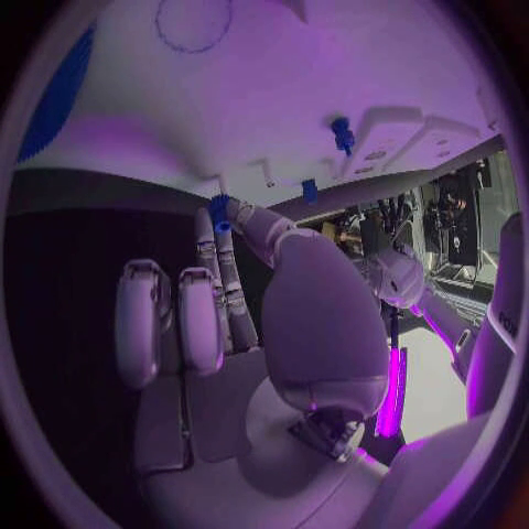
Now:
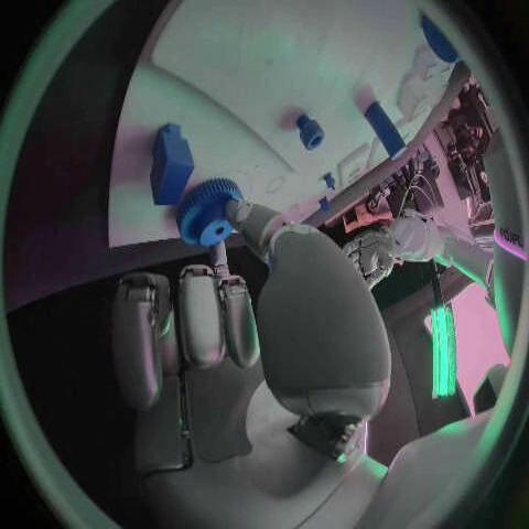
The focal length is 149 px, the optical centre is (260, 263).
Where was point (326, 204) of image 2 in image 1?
[313, 190]
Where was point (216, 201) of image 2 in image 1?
moved
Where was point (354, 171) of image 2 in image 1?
[375, 154]
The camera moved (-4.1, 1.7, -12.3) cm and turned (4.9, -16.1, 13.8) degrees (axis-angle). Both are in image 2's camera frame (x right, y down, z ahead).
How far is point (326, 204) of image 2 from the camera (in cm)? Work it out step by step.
In image 1: (313, 190)
Lens distortion: too large to triangulate
Depth by eye ≈ 28.7 cm
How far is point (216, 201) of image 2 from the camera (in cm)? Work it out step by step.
In image 1: it moved, so can't triangulate
Depth by eye ≈ 11.1 cm
